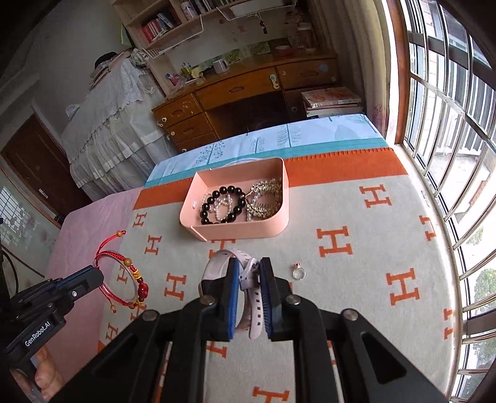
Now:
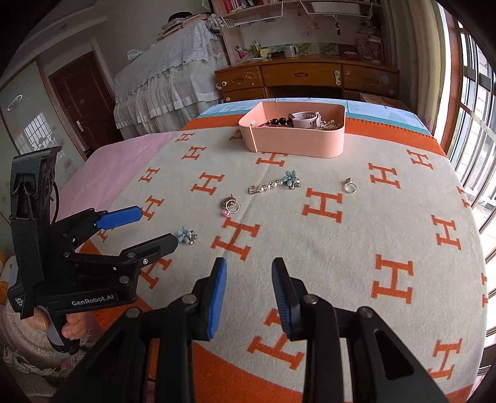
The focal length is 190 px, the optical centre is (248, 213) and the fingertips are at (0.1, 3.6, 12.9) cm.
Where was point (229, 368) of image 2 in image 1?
out of view
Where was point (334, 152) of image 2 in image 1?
[280, 227]
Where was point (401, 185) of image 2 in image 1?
[353, 249]
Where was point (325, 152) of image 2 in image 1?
[270, 231]
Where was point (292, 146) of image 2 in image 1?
[237, 234]
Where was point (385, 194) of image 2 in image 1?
[336, 268]
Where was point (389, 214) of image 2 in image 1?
[340, 292]
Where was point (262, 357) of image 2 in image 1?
out of view
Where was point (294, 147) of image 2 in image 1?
[239, 233]
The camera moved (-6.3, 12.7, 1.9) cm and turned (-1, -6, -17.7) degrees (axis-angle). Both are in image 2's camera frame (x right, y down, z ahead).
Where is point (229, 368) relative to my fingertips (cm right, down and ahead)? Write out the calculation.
Same point in image 1: out of view, so can't triangulate
Depth by eye ≈ 12.1 cm
Right of the camera ≈ -1.6 cm
Down from the camera ≈ 13.2 cm
From the fingertips = (right, down, depth) − fingertips = (-1.6, 13.2, 12.1) − (0.1, 3.6, 12.9) = (-1.7, 9.6, -0.8) cm
Would the fingertips close on that exact spot? no
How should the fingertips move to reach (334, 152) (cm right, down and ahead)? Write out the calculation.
Same point in image 1: (280, 227)
Lens distortion: too large to triangulate
Depth by eye ≈ 25.2 cm
Right of the camera ≈ 12.9 cm
Down from the camera ≈ -9.0 cm
From the fingertips = (right, down, depth) − fingertips = (12.9, -9.0, 25.2) − (0.1, 3.6, 12.9) = (12.8, -12.6, 12.3) cm
Would the fingertips close on that exact spot? no
